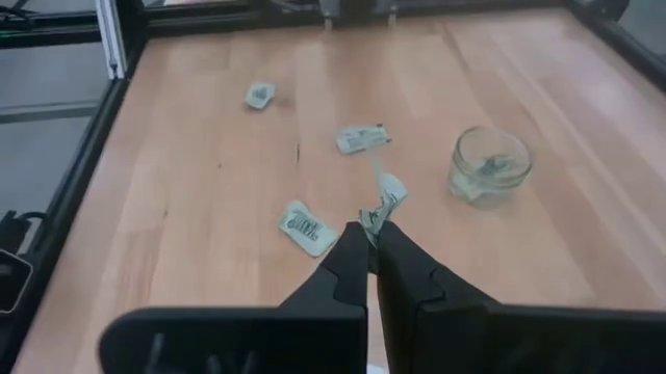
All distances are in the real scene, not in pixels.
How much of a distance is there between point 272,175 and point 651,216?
384mm

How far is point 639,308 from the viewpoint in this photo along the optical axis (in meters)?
0.28

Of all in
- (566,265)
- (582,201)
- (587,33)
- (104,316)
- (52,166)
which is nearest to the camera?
(104,316)

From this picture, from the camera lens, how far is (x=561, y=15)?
1.870 feet

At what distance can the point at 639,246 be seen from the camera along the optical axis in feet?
1.01

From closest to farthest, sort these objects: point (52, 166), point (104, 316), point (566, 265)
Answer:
point (104, 316)
point (566, 265)
point (52, 166)

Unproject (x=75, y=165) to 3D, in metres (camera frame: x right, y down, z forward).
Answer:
(-0.289, -0.023, 0.377)

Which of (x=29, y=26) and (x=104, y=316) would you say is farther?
(x=29, y=26)

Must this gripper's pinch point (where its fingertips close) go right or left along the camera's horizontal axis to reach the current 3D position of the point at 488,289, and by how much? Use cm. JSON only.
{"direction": "right", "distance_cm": 12.3}

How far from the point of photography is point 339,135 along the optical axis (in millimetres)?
399

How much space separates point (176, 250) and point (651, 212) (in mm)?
463

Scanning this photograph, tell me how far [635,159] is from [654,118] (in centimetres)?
8.7

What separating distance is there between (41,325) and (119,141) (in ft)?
0.70

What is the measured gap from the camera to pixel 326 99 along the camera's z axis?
1.456ft

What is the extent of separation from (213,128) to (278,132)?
8.1 cm

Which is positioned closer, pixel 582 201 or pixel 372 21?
pixel 582 201

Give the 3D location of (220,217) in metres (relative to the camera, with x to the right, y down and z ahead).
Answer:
(-0.111, 0.031, 0.335)

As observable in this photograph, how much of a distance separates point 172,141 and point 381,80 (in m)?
0.28

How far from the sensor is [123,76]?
18.91 inches

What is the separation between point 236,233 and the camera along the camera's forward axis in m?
0.32

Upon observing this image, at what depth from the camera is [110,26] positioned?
0.48 meters

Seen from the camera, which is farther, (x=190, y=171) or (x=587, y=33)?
(x=587, y=33)

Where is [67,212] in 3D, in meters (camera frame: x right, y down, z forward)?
(-0.269, 0.027, 0.339)

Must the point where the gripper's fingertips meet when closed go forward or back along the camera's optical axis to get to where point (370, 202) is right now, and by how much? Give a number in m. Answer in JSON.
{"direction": "forward", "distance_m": 0.235}

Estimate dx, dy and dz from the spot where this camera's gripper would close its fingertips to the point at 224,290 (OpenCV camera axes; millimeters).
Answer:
(-103, 71, 179)

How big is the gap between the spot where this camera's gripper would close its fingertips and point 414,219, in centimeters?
23.3

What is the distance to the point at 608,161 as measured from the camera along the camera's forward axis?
0.37 m
